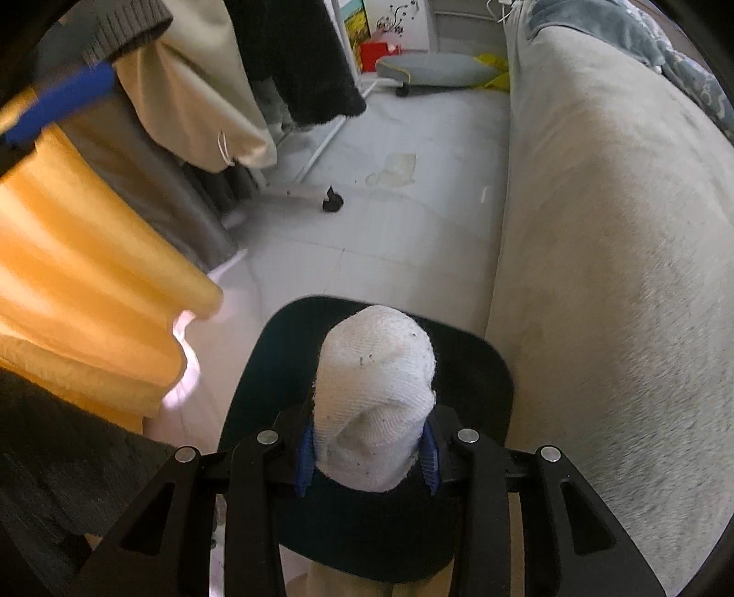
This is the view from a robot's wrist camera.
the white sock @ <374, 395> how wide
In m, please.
about 0.041 metres
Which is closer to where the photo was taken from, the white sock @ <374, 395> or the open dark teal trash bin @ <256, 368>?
the white sock
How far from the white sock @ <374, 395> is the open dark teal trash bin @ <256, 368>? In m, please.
about 0.175 metres
